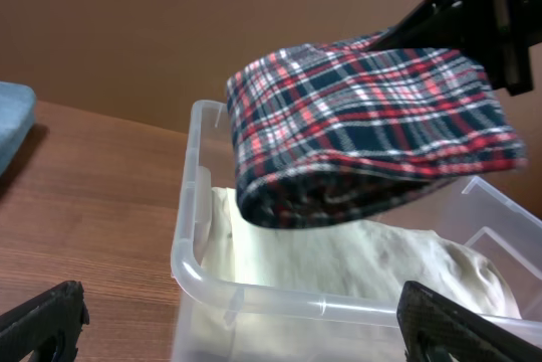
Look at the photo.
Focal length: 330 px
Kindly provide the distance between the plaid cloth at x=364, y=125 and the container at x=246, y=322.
Around 0.131 m, point to point.
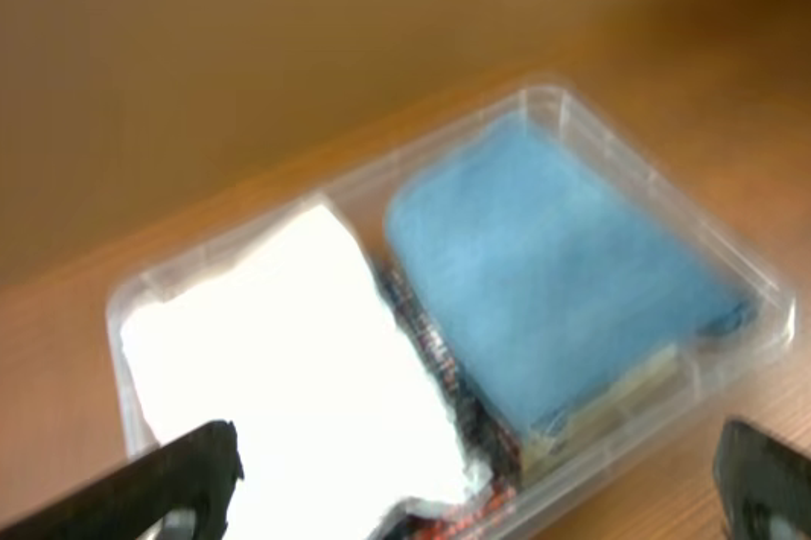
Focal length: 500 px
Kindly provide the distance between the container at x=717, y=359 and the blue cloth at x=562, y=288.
Around 0.185 m, point to point.
